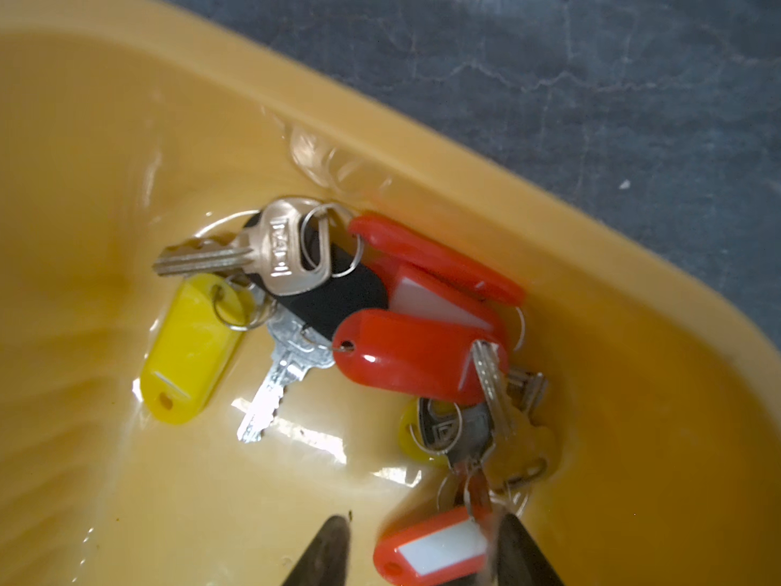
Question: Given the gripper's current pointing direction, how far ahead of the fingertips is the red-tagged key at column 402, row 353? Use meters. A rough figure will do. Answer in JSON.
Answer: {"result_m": 0.02}

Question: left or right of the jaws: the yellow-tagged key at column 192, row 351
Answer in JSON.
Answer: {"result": "left"}

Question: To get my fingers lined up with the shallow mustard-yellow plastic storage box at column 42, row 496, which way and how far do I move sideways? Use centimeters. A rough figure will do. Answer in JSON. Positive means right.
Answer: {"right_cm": -12}

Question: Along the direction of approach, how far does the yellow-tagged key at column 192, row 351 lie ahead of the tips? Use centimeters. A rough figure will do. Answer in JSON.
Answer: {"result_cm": 3}

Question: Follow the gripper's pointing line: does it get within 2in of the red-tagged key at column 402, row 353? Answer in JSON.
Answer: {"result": true}

